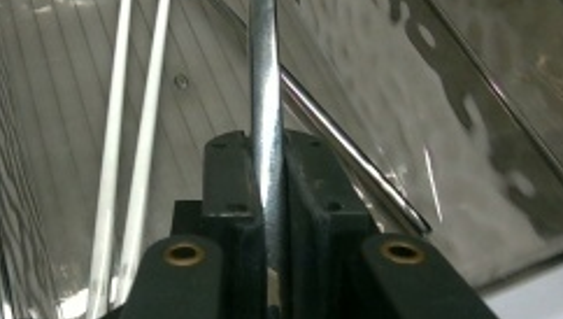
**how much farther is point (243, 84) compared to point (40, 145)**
It's 34 mm deeper.

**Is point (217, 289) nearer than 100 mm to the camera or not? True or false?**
True.

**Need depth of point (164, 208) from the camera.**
About 203 mm.

